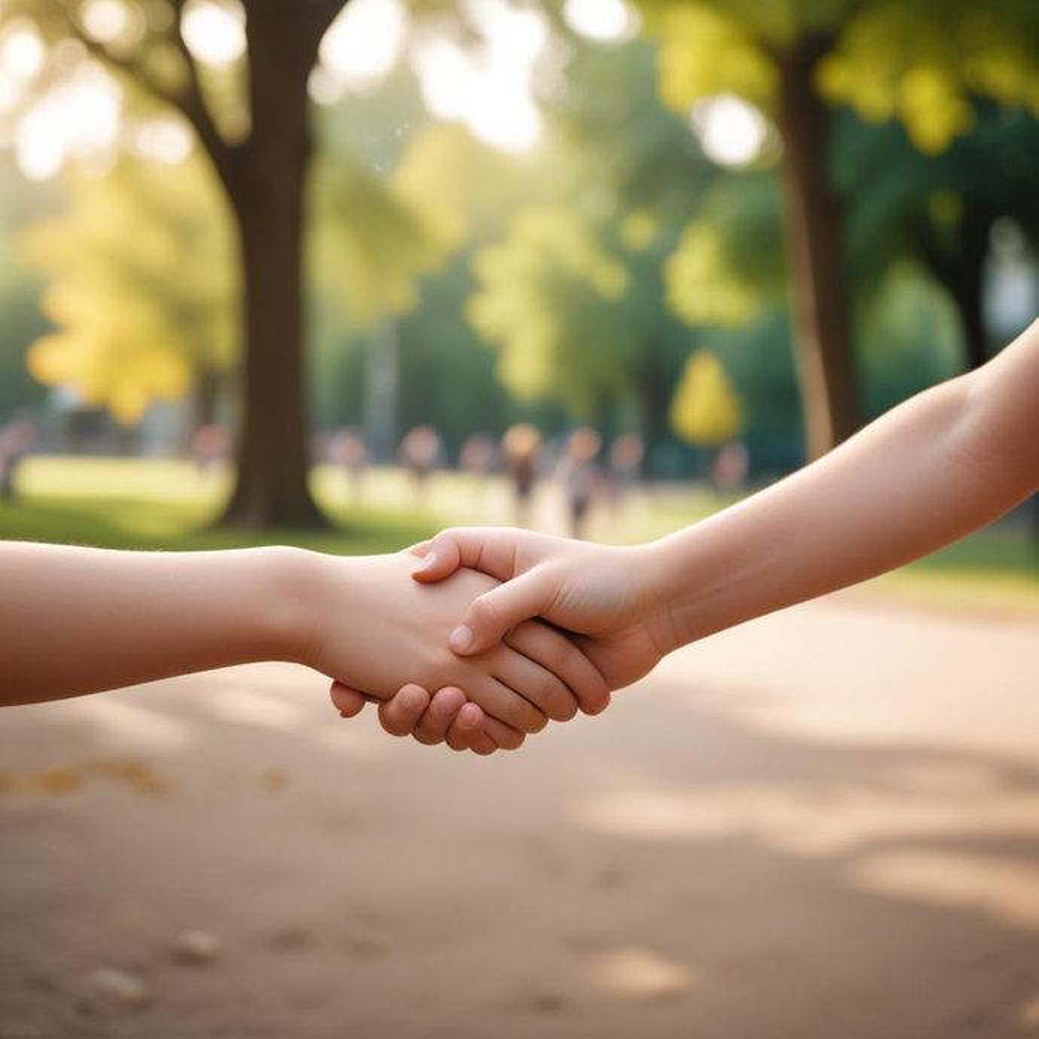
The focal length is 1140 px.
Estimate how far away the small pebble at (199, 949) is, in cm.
305.7
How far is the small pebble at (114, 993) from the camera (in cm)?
283.0
